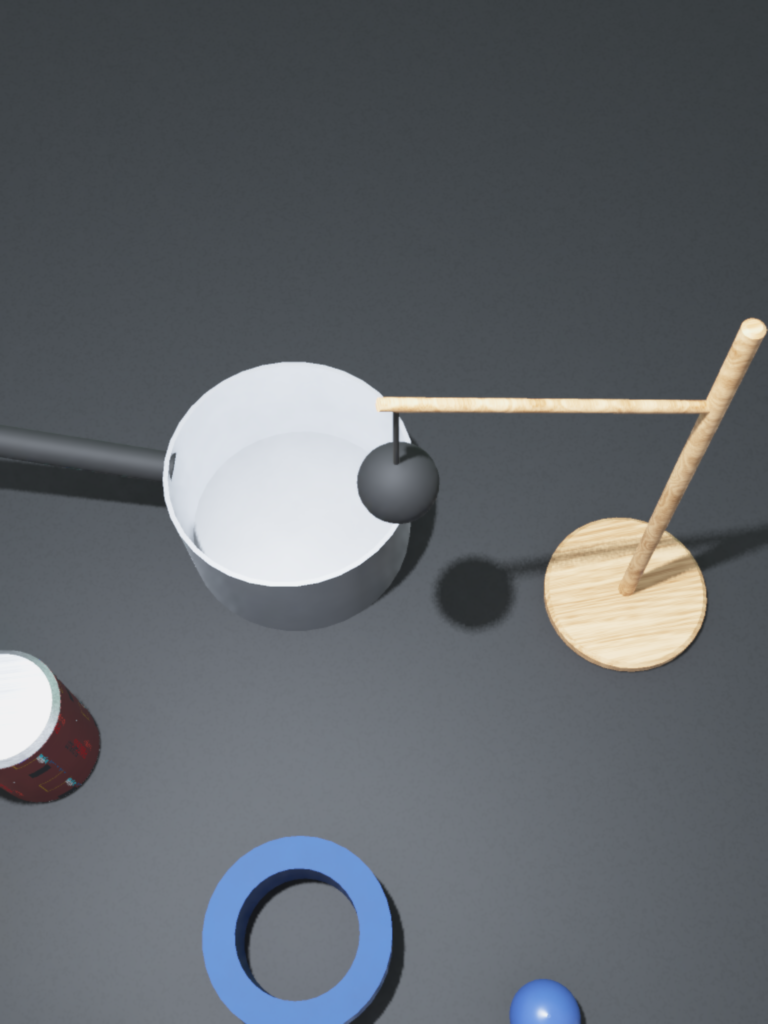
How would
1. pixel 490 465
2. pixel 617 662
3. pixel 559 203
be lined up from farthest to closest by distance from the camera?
pixel 559 203 → pixel 490 465 → pixel 617 662

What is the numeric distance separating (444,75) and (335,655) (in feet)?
1.84

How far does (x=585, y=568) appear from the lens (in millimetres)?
832

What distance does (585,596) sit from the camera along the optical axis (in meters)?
0.82

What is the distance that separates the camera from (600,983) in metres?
0.73

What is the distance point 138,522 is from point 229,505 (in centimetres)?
7.0

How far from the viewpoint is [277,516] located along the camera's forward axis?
0.86 metres

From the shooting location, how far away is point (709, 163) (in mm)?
1006

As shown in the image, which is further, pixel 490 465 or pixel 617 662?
pixel 490 465

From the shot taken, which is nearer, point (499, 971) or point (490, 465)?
point (499, 971)

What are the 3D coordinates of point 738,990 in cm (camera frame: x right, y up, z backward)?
(22.3, -30.1, -72.5)

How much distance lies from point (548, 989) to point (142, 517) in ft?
1.43

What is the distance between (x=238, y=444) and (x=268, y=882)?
32.6 cm

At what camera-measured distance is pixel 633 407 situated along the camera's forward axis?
1.863 ft

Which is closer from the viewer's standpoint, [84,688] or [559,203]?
[84,688]

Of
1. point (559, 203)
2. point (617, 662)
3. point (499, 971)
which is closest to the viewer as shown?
point (499, 971)

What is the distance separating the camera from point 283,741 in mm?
796

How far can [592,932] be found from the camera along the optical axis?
741 mm

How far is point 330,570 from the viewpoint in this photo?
2.772ft

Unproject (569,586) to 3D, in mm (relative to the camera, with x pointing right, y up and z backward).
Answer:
(133, -53, -826)

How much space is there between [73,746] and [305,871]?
16.8cm

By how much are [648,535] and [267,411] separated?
0.985 feet

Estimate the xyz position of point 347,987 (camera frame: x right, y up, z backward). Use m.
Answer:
(-0.022, -0.283, -0.685)
